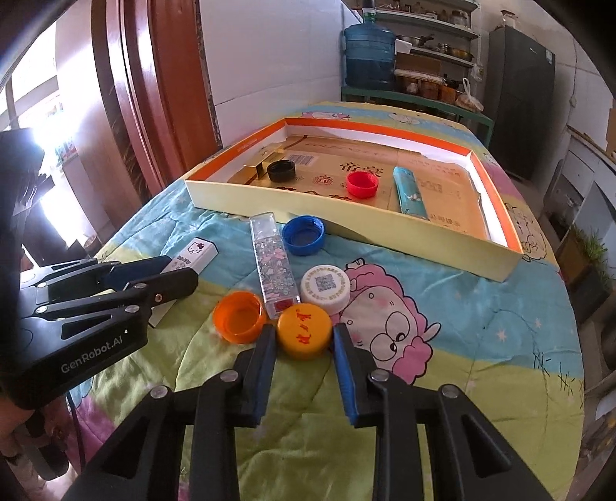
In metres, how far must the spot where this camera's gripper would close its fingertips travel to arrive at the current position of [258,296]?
0.04

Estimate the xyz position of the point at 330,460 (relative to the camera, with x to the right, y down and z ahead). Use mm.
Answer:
(12, 89, 84)

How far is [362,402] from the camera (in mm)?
67

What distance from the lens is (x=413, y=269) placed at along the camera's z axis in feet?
0.51

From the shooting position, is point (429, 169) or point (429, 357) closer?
point (429, 357)

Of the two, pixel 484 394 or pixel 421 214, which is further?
pixel 421 214

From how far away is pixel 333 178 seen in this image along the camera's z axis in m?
0.23

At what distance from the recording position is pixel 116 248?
0.19 meters

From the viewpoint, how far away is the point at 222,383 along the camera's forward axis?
2.82 inches

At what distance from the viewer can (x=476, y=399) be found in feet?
0.30

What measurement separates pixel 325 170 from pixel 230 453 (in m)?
0.26

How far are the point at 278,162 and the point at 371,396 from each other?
0.25m

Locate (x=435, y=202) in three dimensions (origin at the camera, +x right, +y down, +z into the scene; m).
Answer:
(0.129, -0.067, 0.204)

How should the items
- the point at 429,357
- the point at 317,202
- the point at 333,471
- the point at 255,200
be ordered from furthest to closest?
the point at 255,200 → the point at 317,202 → the point at 429,357 → the point at 333,471

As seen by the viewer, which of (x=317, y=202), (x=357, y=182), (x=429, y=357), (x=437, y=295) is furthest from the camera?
(x=357, y=182)

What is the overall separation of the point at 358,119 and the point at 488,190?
35.8cm

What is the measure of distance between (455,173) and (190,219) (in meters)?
0.32

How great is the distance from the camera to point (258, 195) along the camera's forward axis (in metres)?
0.18

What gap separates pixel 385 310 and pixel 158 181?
15.85 inches

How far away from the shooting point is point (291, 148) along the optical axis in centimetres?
29.7

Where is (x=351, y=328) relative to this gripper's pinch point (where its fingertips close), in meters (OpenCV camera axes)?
(0.025, -0.003, 0.001)

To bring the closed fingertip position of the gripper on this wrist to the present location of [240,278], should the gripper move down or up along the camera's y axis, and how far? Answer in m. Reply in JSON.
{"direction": "up", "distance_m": 0.030}

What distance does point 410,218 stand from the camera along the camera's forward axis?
0.14m

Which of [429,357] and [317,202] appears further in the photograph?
[317,202]

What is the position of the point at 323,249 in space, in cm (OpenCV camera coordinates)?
(1.3, -1.4, 17.0)

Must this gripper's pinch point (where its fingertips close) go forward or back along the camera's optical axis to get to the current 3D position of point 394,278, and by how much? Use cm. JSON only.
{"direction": "forward", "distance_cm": 2.1}

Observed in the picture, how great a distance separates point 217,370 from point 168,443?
6.9 centimetres
